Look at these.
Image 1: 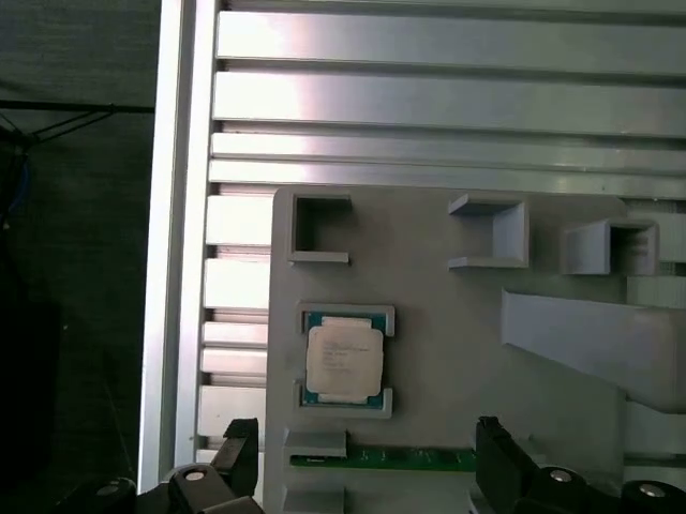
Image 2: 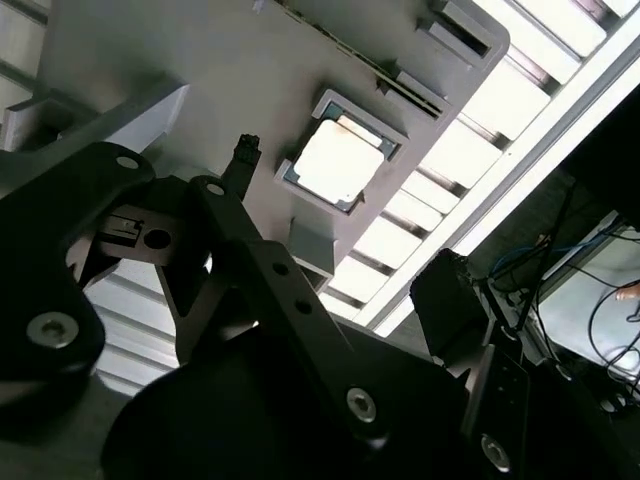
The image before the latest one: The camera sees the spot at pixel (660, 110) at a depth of 267 millimeters.
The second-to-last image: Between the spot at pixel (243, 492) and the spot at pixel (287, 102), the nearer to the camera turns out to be the spot at pixel (243, 492).
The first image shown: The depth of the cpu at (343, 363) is 242 millimeters.
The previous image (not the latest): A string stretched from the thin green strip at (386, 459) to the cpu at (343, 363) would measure 59 millimeters.
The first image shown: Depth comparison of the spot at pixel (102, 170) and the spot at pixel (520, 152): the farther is the spot at pixel (102, 170).
